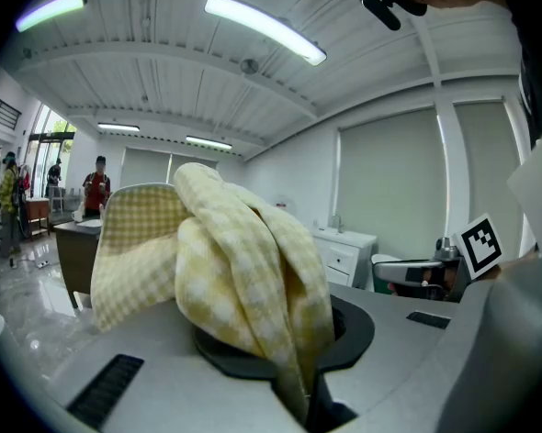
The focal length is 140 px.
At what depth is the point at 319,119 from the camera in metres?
2.064

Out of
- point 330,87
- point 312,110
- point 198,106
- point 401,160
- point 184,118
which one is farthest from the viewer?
point 184,118

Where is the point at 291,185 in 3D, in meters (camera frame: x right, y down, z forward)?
(0.439, -0.655, 2.885)

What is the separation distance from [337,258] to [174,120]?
4.048 meters

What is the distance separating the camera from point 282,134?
297.2 centimetres

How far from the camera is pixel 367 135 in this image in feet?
5.344

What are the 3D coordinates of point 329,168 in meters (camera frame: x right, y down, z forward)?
(0.956, -0.789, 2.094)

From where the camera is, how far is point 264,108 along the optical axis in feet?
7.343

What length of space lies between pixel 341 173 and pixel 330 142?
0.580m

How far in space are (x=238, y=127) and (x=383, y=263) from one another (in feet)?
12.236

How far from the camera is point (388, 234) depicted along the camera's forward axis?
146.3 centimetres

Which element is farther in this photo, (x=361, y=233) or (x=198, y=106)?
(x=198, y=106)

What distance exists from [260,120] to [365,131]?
2116 mm

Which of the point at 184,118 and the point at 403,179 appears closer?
the point at 403,179

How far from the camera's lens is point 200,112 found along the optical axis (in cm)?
235.0

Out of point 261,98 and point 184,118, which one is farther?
point 184,118

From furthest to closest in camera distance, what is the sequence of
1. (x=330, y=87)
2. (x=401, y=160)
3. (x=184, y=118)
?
1. (x=184, y=118)
2. (x=330, y=87)
3. (x=401, y=160)

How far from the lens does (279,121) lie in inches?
103.52

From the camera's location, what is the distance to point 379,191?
61.45 inches

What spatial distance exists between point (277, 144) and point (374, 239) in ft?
10.260

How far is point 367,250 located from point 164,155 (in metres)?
5.789

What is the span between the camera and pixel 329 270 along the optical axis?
59.38 inches

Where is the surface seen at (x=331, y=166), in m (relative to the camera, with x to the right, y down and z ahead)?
(0.977, -0.811, 2.062)
